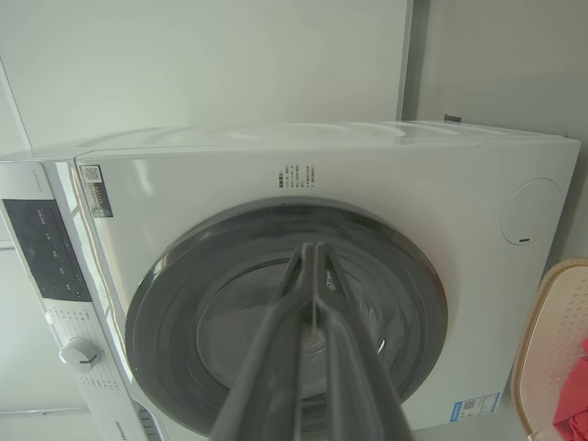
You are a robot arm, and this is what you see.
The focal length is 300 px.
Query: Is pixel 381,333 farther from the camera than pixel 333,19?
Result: no
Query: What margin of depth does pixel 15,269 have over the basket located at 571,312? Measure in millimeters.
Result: around 682 millimeters
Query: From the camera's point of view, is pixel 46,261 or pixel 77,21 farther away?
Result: pixel 77,21
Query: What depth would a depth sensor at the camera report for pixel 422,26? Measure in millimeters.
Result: around 909 millimeters
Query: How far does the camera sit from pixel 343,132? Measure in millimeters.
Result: around 548 millimeters
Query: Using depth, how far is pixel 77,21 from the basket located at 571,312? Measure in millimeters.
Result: around 1247 millimeters
